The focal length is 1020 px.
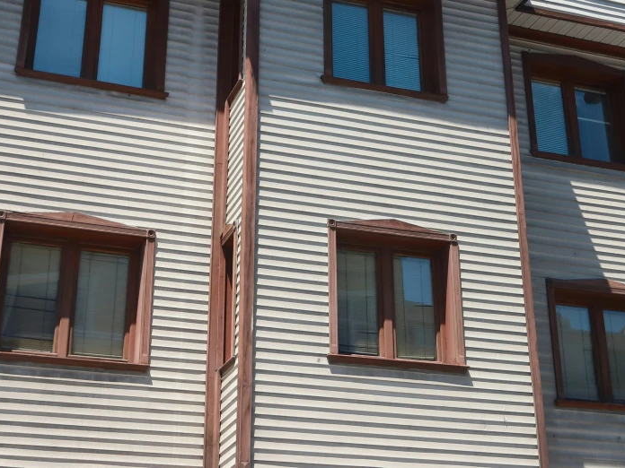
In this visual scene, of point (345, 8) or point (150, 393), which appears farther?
point (345, 8)

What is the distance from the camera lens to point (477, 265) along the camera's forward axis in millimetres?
14059

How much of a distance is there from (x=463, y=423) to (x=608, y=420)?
117 inches

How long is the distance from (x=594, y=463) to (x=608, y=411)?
2.87 feet

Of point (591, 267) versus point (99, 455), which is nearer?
point (99, 455)

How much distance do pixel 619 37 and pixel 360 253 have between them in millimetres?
6844

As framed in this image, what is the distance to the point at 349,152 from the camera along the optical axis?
46.6ft

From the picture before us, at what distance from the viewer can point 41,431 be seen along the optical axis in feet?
41.0

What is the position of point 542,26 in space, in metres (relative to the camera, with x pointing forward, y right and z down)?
(17.16, 3.88, -3.51)

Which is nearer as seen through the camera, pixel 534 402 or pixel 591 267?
pixel 534 402

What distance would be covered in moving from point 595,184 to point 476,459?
5.86 m

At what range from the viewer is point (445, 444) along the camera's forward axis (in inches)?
504

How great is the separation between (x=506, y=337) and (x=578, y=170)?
4.16 m

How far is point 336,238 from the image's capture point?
13.7 metres

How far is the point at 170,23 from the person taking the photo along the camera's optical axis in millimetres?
15638

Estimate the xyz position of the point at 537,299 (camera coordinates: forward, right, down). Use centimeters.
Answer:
(1536, 340, 98)

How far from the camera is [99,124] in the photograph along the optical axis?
47.6ft

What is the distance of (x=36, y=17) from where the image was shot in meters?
15.2

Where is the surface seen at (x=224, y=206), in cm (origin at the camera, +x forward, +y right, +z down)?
(1445, -126, -39)

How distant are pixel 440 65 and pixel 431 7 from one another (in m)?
1.19

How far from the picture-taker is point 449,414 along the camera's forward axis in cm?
1300
